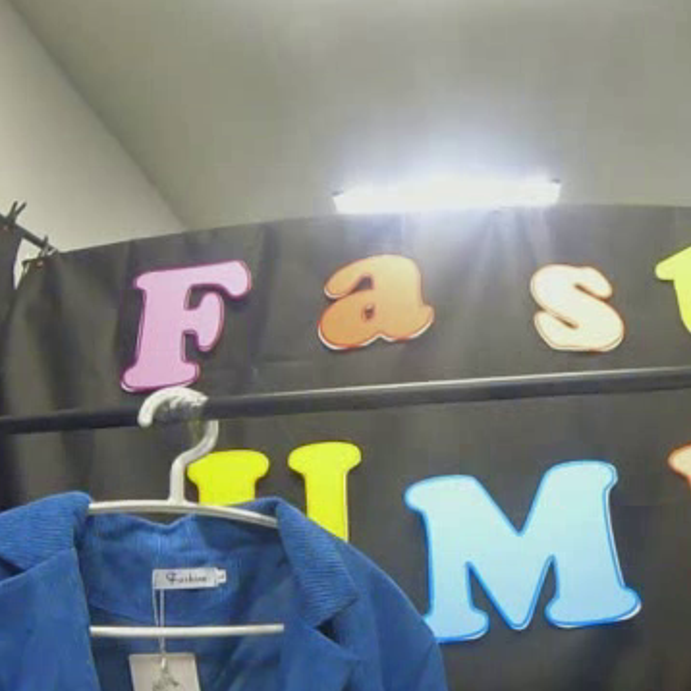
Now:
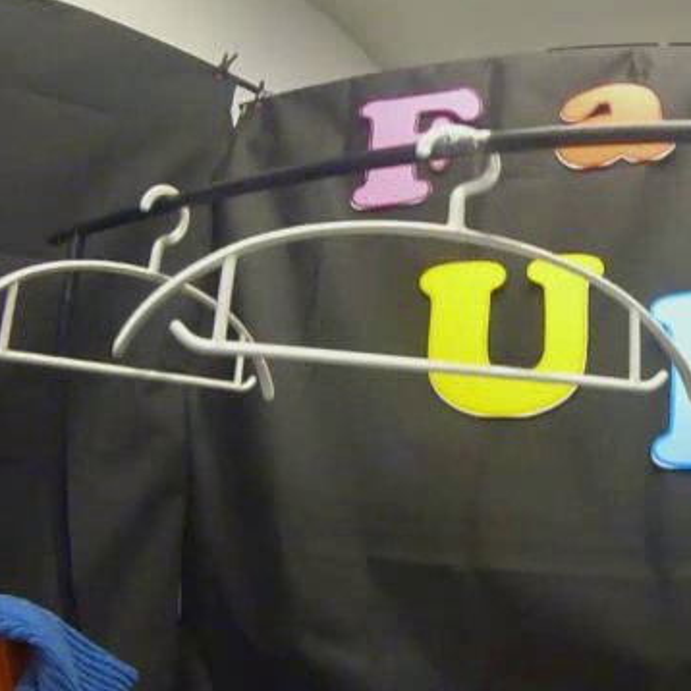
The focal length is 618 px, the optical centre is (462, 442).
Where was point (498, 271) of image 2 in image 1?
[261, 460]
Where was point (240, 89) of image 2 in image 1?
[25, 244]
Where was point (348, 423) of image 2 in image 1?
hidden
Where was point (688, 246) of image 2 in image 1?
[441, 427]
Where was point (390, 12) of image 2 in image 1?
[184, 152]
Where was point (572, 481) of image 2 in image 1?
hidden
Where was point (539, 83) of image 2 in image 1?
[307, 253]
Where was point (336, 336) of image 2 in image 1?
hidden
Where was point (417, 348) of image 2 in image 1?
hidden
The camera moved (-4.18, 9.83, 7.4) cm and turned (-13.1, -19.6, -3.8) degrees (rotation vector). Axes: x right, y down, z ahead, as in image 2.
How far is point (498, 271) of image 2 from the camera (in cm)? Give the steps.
Same point in image 1: (261, 460)
Lens distortion: too large to triangulate
Depth ~ 100.2 cm
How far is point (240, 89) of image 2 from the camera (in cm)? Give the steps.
Same point in image 1: (25, 244)
Lens distortion: too large to triangulate
Depth ~ 128.4 cm
